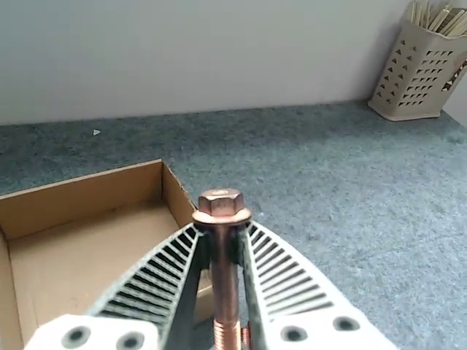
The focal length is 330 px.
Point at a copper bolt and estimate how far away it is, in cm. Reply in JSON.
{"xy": [221, 211], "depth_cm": 12.0}
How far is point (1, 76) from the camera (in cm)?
37.6
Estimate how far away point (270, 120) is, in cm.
53.2
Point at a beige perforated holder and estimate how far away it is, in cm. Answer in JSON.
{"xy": [427, 63], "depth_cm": 53.3}
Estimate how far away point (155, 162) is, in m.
0.330
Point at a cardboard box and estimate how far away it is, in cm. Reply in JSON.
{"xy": [87, 187], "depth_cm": 30.7}
